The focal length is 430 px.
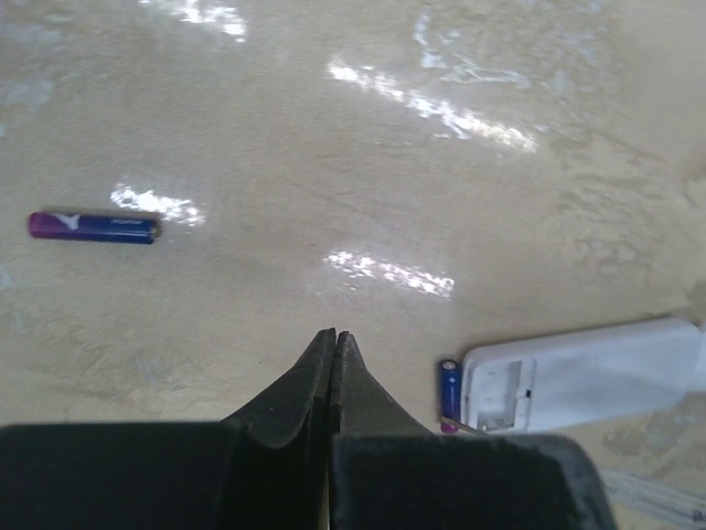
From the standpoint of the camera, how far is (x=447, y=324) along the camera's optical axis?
21.6 cm

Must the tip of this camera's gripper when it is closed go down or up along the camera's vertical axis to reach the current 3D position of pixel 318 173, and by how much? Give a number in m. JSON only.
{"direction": "up", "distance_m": 0.063}

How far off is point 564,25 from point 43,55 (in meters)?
0.19

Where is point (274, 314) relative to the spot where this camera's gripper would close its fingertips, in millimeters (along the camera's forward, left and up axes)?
(49, 31, 4)

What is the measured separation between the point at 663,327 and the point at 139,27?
279 mm

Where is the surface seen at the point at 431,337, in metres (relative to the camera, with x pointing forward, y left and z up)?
(0.218, -0.036, -0.035)

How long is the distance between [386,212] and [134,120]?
0.10 meters

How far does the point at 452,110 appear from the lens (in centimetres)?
17.7

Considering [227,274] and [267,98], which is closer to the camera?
[267,98]

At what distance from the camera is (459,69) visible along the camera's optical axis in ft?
0.56

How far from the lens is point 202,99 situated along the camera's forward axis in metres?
0.16

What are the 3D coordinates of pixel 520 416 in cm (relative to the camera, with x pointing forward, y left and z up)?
(22.7, -8.5, -7.9)

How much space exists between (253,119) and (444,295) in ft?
0.38

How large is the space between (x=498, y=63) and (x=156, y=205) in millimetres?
149

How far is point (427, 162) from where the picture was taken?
0.18 m

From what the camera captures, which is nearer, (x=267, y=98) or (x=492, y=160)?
(x=267, y=98)

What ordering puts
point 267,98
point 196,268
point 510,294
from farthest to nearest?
point 510,294 > point 196,268 > point 267,98

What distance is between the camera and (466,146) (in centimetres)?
18.3

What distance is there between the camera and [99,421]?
204mm

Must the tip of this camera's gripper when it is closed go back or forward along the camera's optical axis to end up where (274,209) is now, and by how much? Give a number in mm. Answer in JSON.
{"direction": "forward", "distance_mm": 31}

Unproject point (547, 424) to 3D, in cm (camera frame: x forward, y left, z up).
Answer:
(23.1, -10.1, -8.4)

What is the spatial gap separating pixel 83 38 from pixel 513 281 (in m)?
0.20

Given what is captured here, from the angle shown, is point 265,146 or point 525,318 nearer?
point 265,146

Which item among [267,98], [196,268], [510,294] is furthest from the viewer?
[510,294]

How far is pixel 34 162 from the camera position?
0.517 ft

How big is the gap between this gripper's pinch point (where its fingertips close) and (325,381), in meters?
0.05

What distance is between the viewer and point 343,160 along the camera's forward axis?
177 mm
